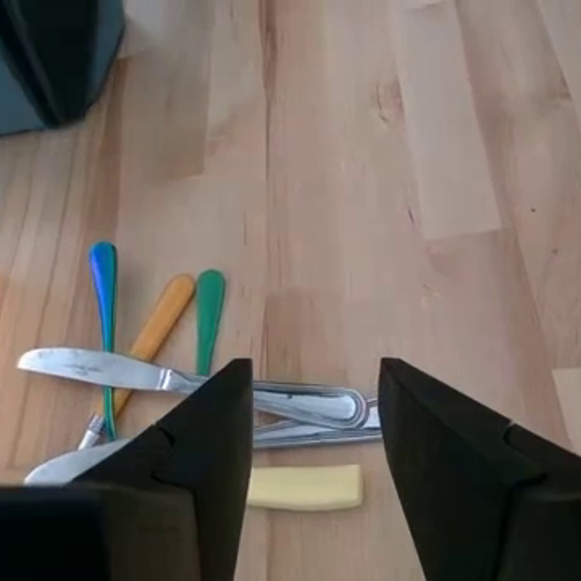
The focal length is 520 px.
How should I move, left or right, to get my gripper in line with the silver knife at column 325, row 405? Right
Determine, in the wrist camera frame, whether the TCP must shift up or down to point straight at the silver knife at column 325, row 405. Down
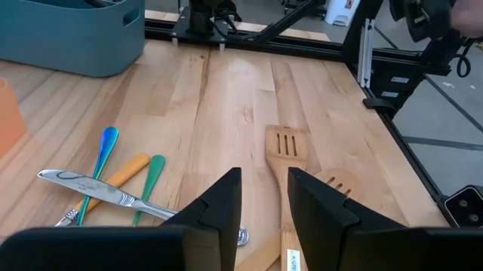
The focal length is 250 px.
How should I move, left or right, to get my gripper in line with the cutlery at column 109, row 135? Left
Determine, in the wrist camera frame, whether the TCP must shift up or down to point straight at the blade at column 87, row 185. Down
